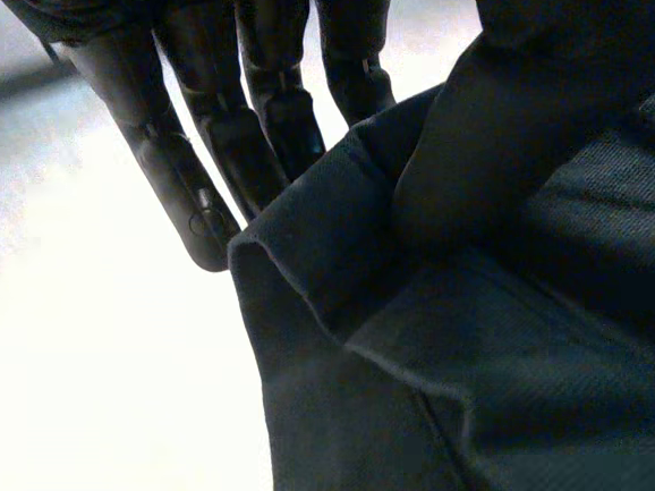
1. Please tell me the depth of the spot at pixel x=77, y=378 as seen from the camera. I need it in meters. No need to be exact.
0.71 m or so.
2. Looking at this photo, what's the depth of the spot at pixel x=45, y=229? I need it in meters. No need to be exact.
Depth: 0.90 m.
3. At what distance from the camera does the spot at pixel x=105, y=367 appear? I need it in meters. No need to be exact.
Around 0.71 m.
4. Determine whether the spot at pixel x=121, y=398 is positioned at a distance of less than 1.6 m from the camera.
yes
5. Give the depth of the spot at pixel x=62, y=170 relative to the camera. I need it in meters. No need to be exact.
Maybe 1.00 m.
